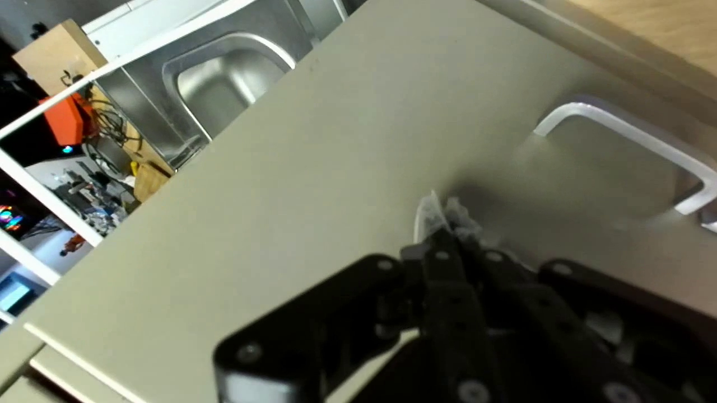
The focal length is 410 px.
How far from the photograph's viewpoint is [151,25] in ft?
4.079
